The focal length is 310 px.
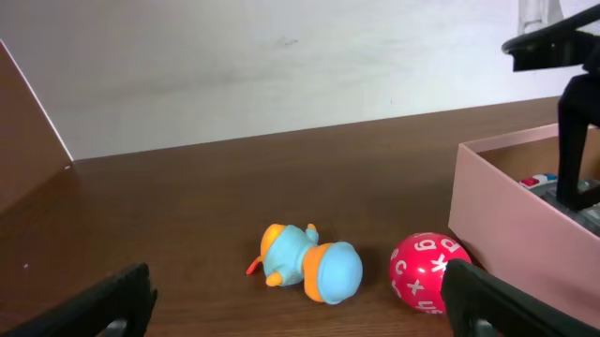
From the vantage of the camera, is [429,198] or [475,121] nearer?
[429,198]

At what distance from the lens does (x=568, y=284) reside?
191 mm

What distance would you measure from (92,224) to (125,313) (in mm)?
447

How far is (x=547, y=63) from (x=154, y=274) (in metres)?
0.407

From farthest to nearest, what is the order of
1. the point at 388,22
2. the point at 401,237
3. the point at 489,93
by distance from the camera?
the point at 489,93 > the point at 388,22 > the point at 401,237

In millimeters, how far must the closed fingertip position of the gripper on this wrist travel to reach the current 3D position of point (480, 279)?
50

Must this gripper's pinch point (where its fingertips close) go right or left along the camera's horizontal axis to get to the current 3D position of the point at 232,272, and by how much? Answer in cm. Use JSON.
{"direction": "left", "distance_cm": 7.2}

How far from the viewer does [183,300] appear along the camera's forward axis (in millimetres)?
301

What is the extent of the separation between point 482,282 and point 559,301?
0.187m

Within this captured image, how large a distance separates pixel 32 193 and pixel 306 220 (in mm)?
543

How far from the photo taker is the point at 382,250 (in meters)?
0.317

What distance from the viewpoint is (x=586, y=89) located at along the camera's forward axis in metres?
0.173

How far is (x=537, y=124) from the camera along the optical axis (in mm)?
492

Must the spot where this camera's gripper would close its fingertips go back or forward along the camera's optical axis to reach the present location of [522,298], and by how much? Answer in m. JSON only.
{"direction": "back", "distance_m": 0.029}

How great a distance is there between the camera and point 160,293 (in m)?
0.312

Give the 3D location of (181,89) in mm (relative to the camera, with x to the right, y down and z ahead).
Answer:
(-234, -156, 589)

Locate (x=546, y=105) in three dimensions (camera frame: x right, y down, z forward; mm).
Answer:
(442, -116, 544)

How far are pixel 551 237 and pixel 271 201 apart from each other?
305 millimetres

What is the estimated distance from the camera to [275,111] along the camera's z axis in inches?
23.93

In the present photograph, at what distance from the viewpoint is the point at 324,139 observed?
0.565 meters

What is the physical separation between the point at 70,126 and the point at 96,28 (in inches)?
8.71

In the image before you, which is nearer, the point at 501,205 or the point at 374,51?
the point at 501,205

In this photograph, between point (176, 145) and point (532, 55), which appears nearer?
point (532, 55)

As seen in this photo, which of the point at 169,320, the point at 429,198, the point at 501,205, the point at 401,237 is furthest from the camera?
the point at 429,198

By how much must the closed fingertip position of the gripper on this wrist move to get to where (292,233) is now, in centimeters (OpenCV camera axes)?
(-0.8, 2.9, 20.1)

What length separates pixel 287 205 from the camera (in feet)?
1.340

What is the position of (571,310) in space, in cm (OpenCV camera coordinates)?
(17.2, 9.0, 19.2)
